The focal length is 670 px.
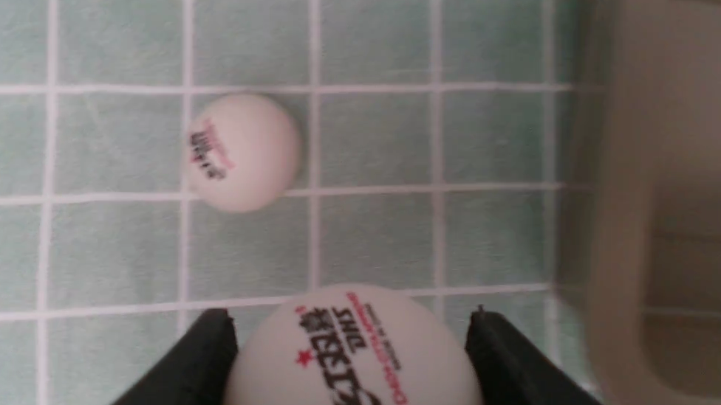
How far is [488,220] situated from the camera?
261 millimetres

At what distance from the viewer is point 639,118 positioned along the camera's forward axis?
0.17 m

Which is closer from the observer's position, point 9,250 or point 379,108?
point 9,250

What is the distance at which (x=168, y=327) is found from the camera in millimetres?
235

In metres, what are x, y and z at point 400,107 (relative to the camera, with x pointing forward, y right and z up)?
(0.258, 0.016, 0.037)

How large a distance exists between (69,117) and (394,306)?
0.18m

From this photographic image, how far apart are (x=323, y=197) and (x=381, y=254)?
0.101 ft

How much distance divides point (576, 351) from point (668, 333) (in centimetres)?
3.4

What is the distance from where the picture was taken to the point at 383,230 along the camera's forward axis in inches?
9.95

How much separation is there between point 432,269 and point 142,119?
0.398 feet

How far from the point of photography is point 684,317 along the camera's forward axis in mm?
270

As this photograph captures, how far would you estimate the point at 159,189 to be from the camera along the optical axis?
9.38 inches

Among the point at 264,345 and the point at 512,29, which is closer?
the point at 264,345

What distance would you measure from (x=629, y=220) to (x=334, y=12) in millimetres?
138

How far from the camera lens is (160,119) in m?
0.24

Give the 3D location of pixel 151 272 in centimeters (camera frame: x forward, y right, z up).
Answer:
(23.5, -7.4, -2.5)

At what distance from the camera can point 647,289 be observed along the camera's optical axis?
26.8 cm

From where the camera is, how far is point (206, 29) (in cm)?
24.6

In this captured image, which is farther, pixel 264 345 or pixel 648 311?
pixel 648 311

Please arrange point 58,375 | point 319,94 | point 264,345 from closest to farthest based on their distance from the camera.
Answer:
point 264,345
point 58,375
point 319,94

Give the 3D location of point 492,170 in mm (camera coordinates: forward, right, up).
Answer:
(263, 51, 13)

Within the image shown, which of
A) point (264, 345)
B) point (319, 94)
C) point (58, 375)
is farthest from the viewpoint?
point (319, 94)
